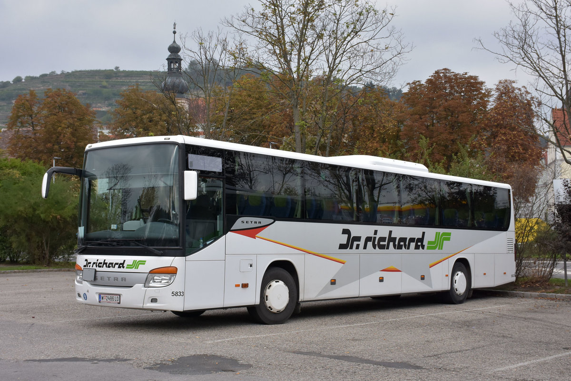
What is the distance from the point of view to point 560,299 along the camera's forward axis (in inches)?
691

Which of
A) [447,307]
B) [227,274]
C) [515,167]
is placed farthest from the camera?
[515,167]

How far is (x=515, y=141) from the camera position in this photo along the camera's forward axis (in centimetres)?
4894

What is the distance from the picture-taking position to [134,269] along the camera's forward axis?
1008cm

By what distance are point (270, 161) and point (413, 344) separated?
4.23 m

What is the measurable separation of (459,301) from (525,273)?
4358mm

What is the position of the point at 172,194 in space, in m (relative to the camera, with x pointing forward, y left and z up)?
(10.17, 1.80, -0.06)

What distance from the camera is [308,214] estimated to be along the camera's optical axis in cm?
1252

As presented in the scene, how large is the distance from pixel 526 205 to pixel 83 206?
48.7 feet

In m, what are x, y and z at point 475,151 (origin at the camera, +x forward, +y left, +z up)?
(45.84, -13.55, 2.79)

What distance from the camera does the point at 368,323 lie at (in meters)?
12.3

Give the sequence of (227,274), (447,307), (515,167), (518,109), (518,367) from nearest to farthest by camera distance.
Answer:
(518,367), (227,274), (447,307), (515,167), (518,109)

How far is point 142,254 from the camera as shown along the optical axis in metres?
10.1

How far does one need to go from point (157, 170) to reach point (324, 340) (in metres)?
3.78

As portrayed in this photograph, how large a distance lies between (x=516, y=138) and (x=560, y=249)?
3215 cm

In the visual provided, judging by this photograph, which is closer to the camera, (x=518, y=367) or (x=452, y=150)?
(x=518, y=367)

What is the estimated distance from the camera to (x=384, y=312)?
14.5 m

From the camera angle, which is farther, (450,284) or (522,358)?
(450,284)

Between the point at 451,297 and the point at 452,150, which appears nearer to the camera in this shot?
the point at 451,297

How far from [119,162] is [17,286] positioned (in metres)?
11.4

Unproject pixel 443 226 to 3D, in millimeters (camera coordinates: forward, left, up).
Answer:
(16422, -4049, -925)

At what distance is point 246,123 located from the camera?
27.5m

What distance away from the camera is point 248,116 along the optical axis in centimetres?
3728
